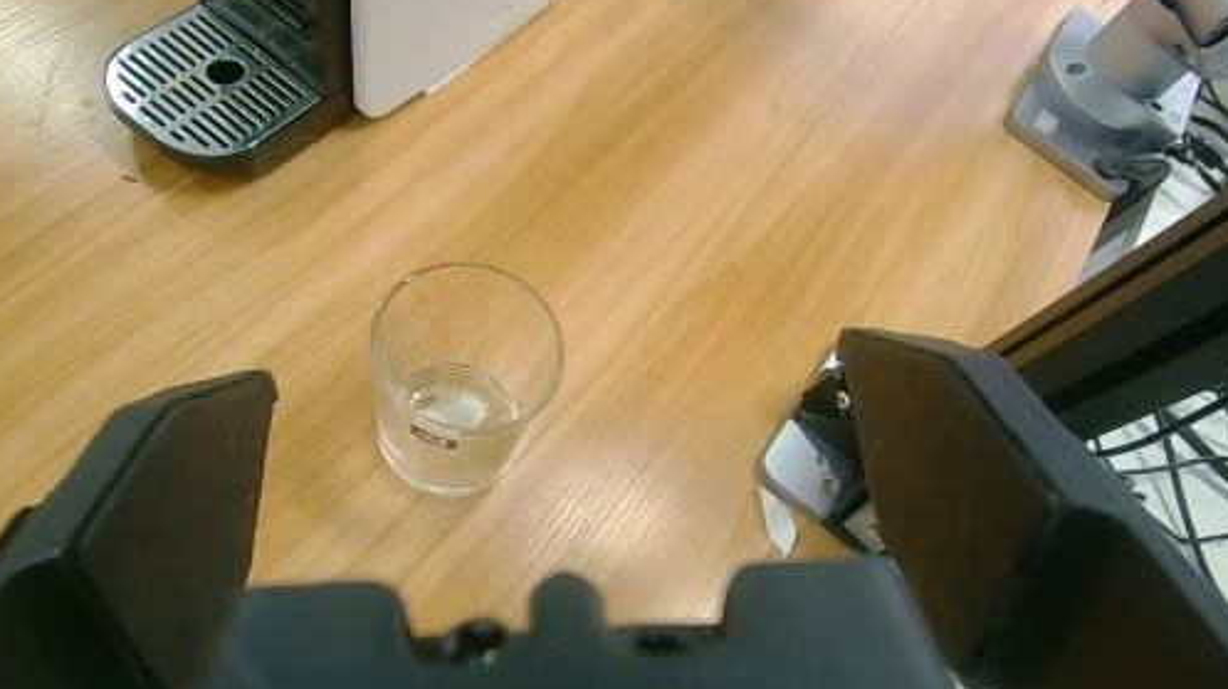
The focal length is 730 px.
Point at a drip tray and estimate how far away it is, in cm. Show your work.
Location: (208, 95)
Edges: (139, 40), (264, 141)
Apparent size = √((264 − 139)² + (141 − 40)²) = 161 px
True size ≈ 8.2 cm
Distance = focal length × true size ÷ apparent size = 730 × 8.2 ÷ 161 = 37.2 cm
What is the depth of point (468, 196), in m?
0.398
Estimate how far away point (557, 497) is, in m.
0.343
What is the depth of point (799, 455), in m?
0.371
